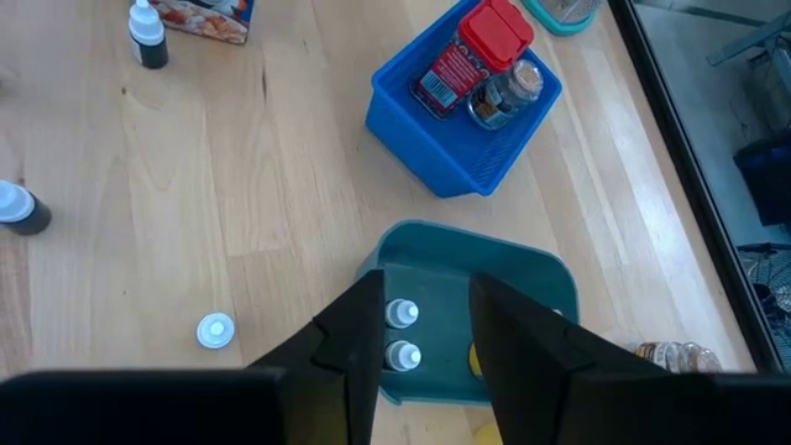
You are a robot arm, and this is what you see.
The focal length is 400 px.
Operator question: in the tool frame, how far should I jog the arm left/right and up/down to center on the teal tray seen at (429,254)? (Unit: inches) You'd move 0.6in right and 2.6in down.
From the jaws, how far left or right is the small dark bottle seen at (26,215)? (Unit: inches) 7.4in left, roughly.
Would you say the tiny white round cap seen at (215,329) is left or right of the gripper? Going by the photo, left.
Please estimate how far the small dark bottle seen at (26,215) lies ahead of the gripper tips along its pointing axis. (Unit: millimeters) Close to 84mm.
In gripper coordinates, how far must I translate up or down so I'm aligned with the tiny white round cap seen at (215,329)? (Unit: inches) It's 2.5in down.
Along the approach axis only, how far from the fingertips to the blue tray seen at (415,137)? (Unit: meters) The blue tray seen at (415,137) is 0.185m ahead.
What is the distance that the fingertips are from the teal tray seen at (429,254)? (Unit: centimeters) The teal tray seen at (429,254) is 17.5cm away.
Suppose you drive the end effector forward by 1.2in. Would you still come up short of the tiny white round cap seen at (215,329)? yes
